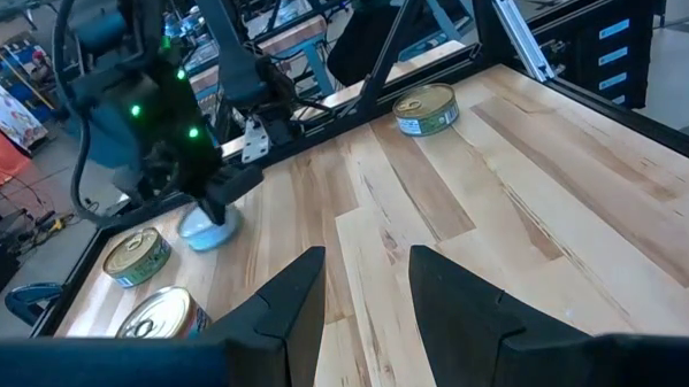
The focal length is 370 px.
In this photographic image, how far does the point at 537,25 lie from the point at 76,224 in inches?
147.41

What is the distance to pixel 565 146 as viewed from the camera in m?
0.392

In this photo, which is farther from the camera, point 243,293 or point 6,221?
point 6,221

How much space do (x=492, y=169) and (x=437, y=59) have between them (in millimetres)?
316

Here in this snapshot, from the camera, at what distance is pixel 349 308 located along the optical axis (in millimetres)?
335

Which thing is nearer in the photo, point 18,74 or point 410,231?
point 410,231

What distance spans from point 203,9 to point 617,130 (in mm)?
513

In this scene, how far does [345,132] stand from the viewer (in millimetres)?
612

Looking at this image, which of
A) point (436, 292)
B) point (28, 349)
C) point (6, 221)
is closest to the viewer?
point (28, 349)

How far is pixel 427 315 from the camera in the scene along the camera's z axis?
0.298ft

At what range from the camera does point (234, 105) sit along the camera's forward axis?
0.548m

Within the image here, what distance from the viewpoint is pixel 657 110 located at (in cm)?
172.8

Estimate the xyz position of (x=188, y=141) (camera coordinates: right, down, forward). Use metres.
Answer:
(-0.162, -0.054, 0.384)

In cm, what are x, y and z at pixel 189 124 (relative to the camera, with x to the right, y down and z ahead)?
(-16.0, -7.1, 38.0)

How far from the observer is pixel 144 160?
34.3 centimetres

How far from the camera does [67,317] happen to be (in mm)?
500

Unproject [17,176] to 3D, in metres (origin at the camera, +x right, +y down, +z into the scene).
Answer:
(-3.814, -0.201, 4.237)

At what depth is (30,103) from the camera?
4741 mm

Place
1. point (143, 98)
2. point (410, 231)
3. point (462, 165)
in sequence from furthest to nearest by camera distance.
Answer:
point (462, 165) → point (410, 231) → point (143, 98)

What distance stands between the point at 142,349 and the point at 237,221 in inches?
19.73

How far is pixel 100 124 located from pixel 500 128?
42.4 centimetres

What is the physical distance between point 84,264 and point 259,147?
13.19 inches

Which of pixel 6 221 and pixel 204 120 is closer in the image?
pixel 204 120
